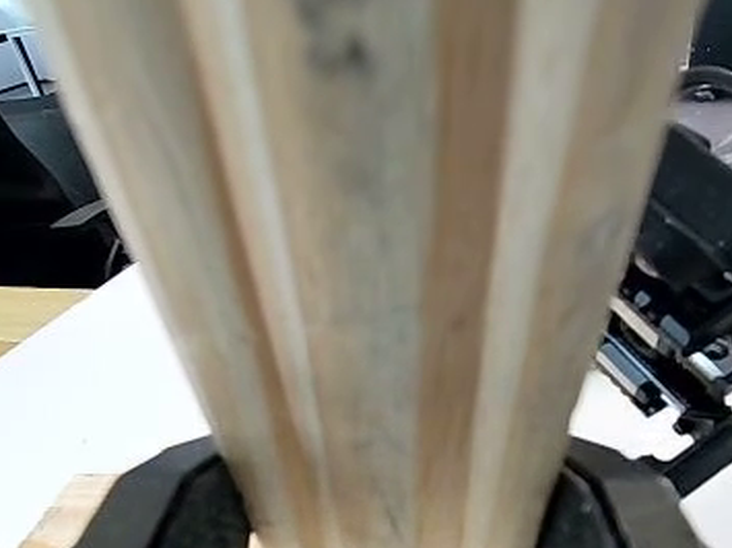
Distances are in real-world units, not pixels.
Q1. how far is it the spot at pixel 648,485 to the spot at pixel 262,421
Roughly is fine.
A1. That's roughly 5 cm.

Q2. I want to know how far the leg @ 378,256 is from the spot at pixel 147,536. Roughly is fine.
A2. About 4 cm, straight-line.

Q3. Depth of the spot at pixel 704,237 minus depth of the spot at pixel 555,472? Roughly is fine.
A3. Approximately 8 cm.

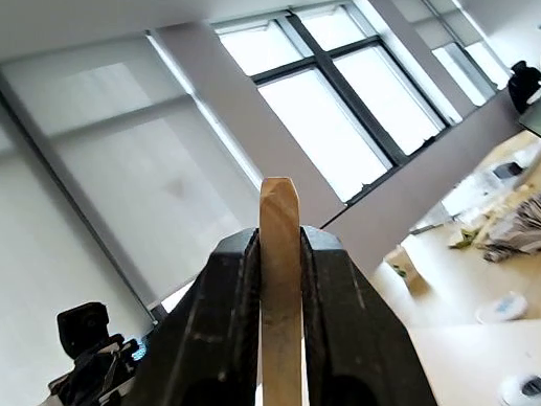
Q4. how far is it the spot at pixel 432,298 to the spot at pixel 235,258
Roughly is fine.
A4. That's roughly 77 cm.

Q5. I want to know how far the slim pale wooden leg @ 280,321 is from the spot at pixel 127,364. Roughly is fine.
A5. About 24 cm, straight-line.

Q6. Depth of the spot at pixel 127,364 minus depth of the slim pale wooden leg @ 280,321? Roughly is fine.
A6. Approximately 18 cm.

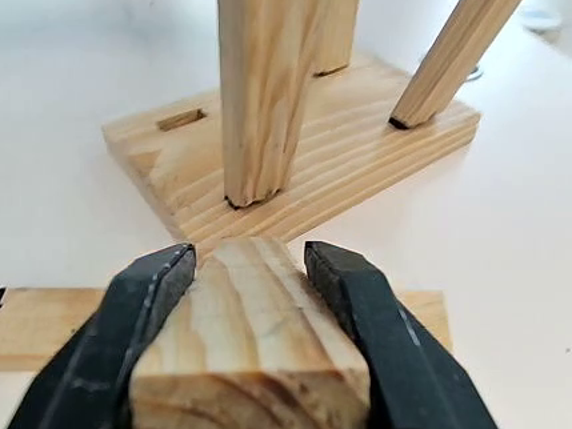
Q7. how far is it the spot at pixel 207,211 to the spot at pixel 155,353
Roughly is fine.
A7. That's roughly 16 cm.

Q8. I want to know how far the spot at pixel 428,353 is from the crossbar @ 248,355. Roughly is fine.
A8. About 3 cm, straight-line.

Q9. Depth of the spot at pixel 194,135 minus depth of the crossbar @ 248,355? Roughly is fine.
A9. Approximately 20 cm.

